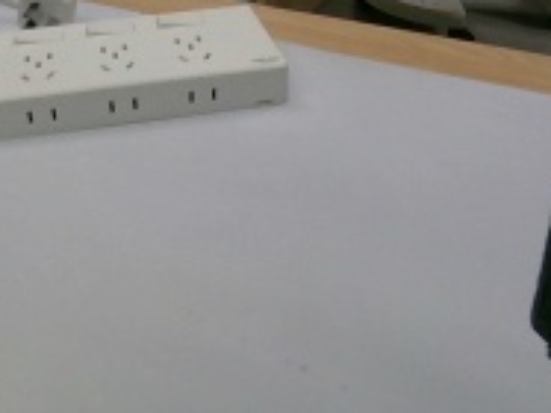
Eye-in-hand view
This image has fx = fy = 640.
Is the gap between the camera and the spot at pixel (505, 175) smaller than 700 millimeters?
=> yes
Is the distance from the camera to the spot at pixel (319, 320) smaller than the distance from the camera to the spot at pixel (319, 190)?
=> yes
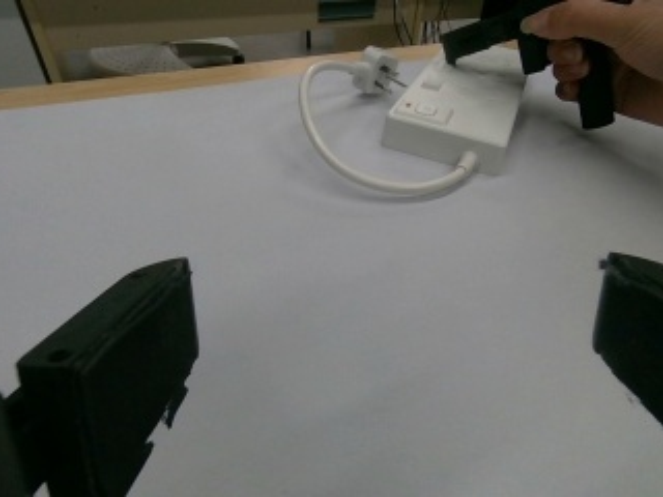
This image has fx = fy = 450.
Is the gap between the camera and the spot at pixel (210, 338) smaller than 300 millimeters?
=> yes
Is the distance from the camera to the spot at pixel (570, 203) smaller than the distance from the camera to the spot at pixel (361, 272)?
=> no
